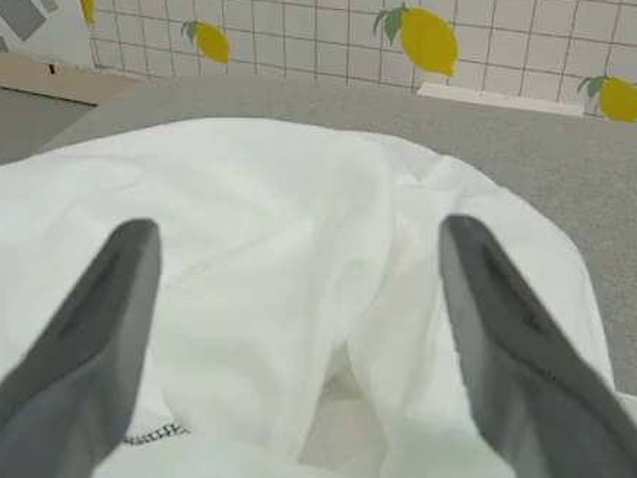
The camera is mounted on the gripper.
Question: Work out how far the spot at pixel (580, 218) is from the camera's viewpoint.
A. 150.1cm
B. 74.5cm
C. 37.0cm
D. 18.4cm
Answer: C

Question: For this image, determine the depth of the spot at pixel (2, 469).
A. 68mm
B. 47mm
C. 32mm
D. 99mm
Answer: A

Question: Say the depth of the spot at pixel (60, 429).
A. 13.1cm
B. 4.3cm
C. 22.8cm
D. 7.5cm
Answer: D

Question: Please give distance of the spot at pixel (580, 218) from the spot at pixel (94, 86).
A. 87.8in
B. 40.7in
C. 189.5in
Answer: B

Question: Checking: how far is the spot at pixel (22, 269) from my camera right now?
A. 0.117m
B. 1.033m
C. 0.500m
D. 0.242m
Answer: D

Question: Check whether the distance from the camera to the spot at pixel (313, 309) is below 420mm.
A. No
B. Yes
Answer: B

